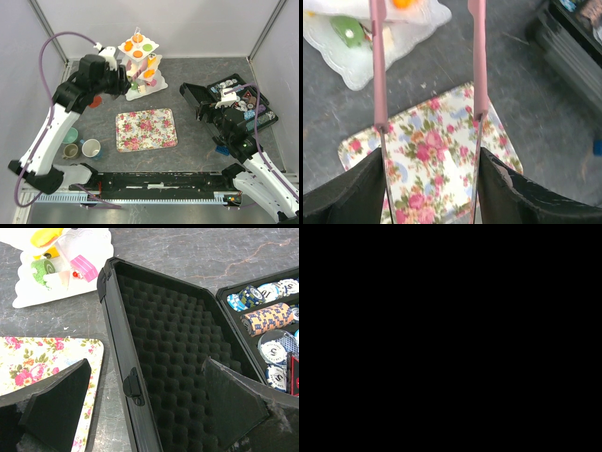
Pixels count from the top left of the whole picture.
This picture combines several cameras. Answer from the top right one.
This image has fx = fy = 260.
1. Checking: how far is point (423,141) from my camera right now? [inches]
It's 18.8 inches away.
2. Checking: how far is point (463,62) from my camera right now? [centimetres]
Close to 52.8 centimetres.
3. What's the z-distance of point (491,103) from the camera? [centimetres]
Its depth is about 53.3 centimetres.
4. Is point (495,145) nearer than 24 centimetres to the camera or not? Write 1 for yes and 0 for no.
0
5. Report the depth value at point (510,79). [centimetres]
I'd estimate 55.2 centimetres.
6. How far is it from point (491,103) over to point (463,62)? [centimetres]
Roughly 10.1 centimetres in a straight line.
